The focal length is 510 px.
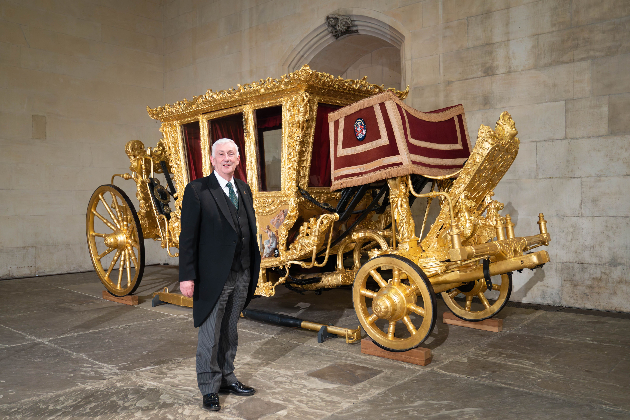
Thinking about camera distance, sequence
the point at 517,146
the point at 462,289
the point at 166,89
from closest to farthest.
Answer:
the point at 517,146, the point at 462,289, the point at 166,89

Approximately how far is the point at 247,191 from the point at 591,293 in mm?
3625

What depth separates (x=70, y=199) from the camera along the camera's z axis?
7695 millimetres

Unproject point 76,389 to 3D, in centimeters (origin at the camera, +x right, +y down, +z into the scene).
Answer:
(-134, 101, 286)

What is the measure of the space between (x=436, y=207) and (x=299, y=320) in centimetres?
241

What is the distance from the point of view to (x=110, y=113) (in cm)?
817

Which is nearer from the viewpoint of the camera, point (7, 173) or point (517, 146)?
point (517, 146)

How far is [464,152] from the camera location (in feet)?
13.4

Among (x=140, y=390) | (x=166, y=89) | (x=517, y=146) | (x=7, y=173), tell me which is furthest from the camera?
(x=166, y=89)

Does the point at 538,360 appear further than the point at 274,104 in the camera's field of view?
No

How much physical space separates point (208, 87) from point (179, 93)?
72 centimetres

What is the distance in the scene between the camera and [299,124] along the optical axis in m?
3.99

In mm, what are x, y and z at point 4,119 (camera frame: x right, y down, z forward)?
(-4357, -1266, 7133)

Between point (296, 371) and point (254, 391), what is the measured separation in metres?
0.43

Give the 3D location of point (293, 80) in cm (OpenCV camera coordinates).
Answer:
(-16, -98, 385)

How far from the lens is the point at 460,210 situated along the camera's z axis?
11.3 ft

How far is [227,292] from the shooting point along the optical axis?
8.57ft

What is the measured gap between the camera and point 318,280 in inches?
168

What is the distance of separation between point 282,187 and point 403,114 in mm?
1172

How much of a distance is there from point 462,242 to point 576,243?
80.1 inches

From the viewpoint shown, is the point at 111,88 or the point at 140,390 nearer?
the point at 140,390

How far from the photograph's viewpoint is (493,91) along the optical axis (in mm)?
5301

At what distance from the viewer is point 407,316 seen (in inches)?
129
